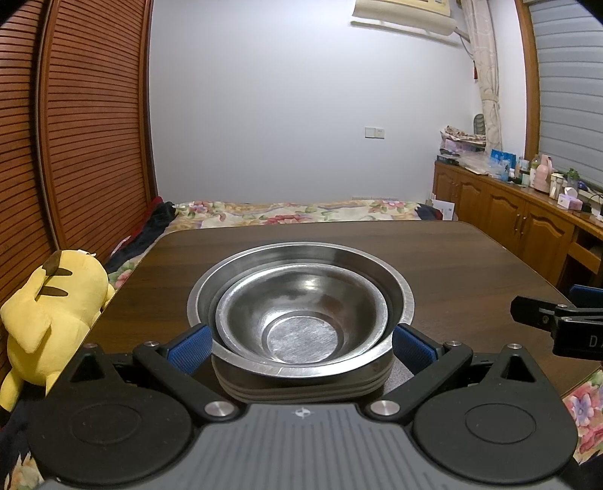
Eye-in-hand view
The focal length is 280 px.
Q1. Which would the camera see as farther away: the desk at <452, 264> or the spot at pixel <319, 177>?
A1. The spot at pixel <319, 177>.

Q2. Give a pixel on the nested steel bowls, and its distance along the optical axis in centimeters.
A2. <302, 309>, 26.4 cm

